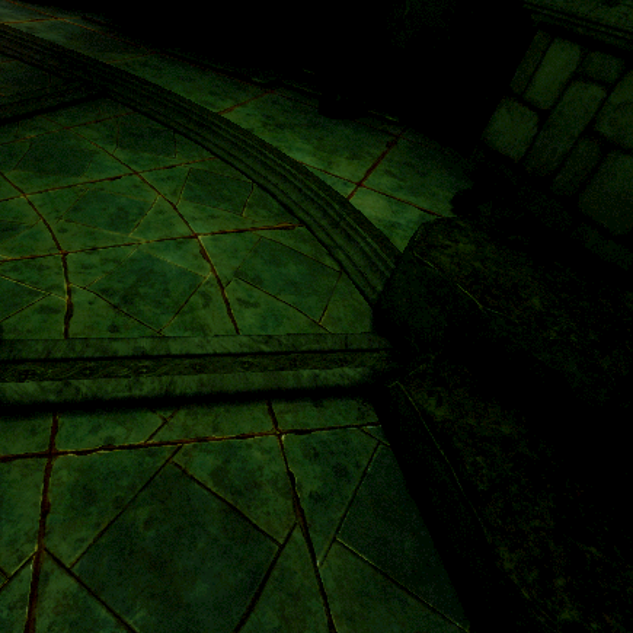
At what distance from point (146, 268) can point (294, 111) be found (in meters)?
3.93

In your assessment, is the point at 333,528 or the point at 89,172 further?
the point at 89,172

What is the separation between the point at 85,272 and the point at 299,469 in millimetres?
2061

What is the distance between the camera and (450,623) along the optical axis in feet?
7.53

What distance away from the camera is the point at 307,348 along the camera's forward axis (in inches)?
126

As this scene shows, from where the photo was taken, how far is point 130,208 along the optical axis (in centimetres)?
398

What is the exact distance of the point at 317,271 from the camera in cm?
405

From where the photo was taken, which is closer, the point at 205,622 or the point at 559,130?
the point at 205,622

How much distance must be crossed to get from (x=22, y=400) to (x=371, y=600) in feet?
6.42

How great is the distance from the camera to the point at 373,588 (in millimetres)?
2294

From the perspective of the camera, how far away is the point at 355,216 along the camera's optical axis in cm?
438

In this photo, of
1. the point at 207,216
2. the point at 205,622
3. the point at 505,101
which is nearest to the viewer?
the point at 205,622

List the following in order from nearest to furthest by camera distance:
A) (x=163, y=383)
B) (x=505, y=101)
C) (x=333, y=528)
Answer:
(x=333, y=528) < (x=163, y=383) < (x=505, y=101)

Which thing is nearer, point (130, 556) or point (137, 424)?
point (130, 556)

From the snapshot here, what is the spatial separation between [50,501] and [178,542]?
2.05 ft

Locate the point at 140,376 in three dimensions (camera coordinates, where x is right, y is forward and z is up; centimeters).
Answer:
(-106, 269, -35)

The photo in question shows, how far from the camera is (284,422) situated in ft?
9.20

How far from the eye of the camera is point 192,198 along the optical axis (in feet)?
14.4

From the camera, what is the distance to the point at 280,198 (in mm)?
4762

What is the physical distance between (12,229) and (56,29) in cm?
538

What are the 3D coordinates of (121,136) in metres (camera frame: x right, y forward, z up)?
(-2.28, 5.01, 2.11)

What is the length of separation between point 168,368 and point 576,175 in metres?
4.24

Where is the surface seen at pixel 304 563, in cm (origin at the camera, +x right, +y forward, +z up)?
(-7, 227, -113)
